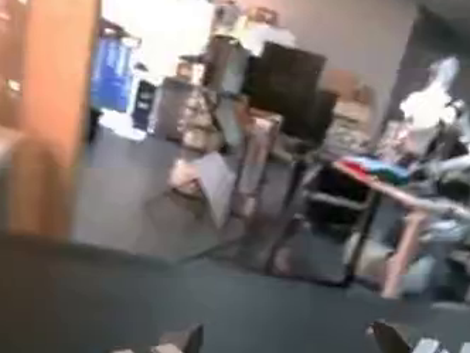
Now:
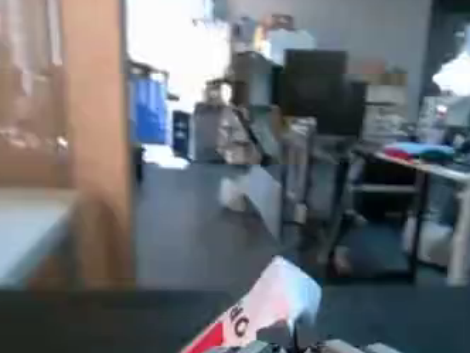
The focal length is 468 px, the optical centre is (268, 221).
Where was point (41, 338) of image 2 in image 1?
out of view
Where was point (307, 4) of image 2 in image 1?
[294, 5]
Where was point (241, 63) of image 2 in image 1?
[218, 46]
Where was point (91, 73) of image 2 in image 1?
[60, 12]
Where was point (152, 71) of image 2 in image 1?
[125, 35]
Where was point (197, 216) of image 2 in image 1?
[144, 190]
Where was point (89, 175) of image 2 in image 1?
[37, 123]
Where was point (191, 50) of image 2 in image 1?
[170, 22]
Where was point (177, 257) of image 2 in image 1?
[115, 228]
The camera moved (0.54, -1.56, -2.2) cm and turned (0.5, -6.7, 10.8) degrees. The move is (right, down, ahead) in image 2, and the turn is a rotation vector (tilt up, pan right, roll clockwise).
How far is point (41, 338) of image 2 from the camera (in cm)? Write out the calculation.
In image 1: out of view, so can't triangulate
Depth ~ 48.6 cm
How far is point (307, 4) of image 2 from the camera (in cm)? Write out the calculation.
In image 1: (294, 5)
Lens distortion: small
Corrected for the turn = (294, 5) rotated by (-0.5, 6.7, -10.8) degrees = (308, 2)
Shift in y = 2 - 4 = -2 px, too small to triangulate
Depth ~ 710.2 cm
